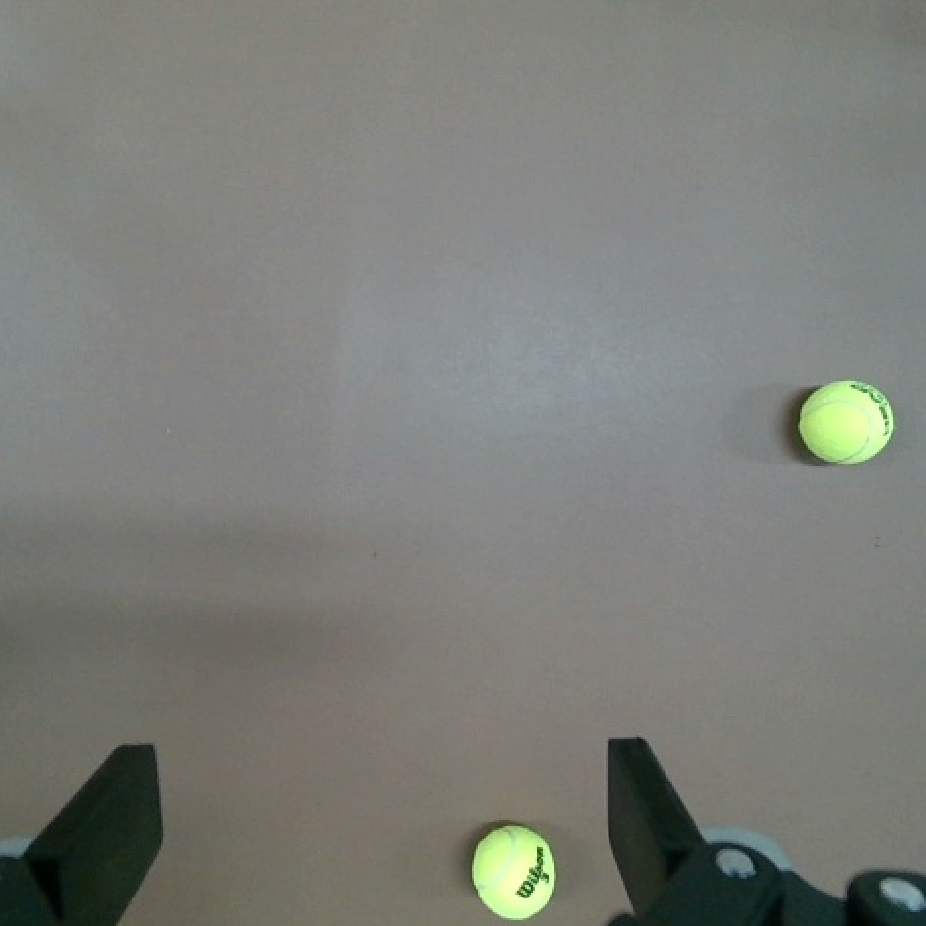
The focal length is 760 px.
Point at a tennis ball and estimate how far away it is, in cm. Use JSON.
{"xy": [516, 873], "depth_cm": 59.6}
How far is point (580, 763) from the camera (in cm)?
65.1
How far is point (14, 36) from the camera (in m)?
0.596
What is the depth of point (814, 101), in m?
0.619
